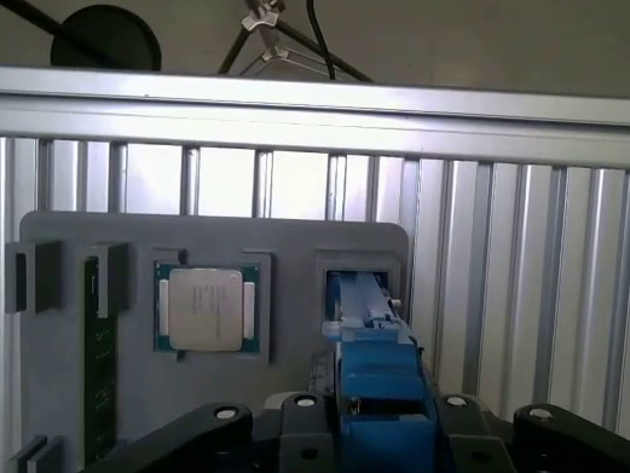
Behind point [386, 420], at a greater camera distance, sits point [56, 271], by 5.7 inches.
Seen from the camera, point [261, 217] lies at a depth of 10.5 inches.
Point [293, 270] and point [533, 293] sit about 5.3 inches from each other.
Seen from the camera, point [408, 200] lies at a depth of 10.5 inches.
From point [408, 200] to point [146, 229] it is 5.6 inches.
